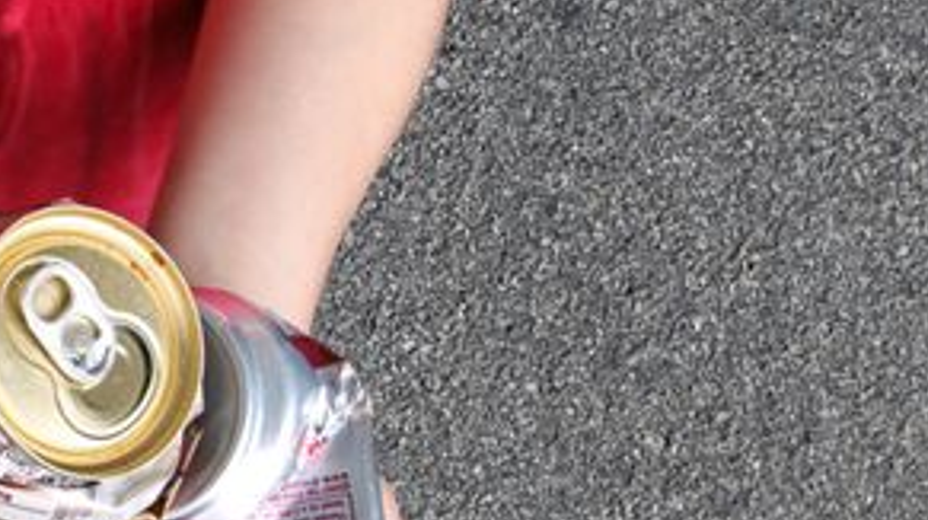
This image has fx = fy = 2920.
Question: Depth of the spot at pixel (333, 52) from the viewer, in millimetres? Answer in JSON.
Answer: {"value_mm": 692}

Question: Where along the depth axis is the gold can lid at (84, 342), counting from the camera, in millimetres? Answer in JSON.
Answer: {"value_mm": 556}

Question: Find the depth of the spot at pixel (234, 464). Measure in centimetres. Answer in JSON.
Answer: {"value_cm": 59.2}

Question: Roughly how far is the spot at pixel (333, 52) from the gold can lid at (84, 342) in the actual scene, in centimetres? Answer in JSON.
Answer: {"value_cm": 16.2}

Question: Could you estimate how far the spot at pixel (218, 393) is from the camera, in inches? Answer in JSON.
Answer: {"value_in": 23.2}

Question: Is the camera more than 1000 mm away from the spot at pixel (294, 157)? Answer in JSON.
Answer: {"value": false}

